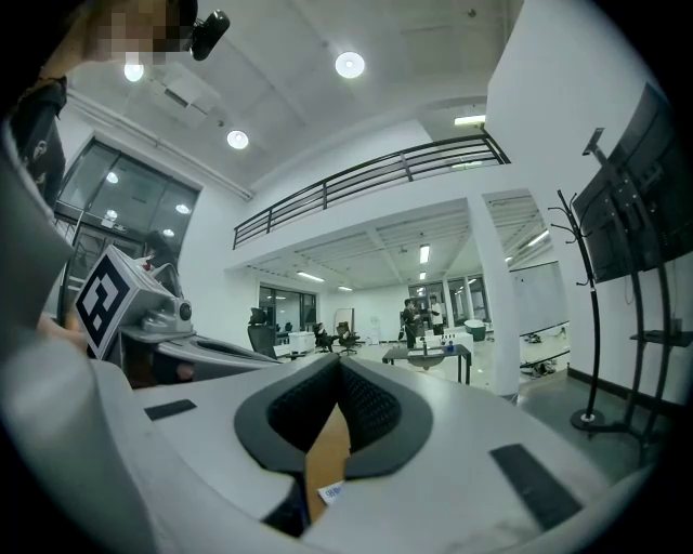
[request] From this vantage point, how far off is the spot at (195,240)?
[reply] 331 cm.
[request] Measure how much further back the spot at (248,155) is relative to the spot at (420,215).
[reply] 180 cm.
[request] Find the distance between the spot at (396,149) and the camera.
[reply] 260 cm.
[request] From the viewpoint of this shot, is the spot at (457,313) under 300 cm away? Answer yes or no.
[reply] No.
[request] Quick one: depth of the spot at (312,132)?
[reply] 345 cm.
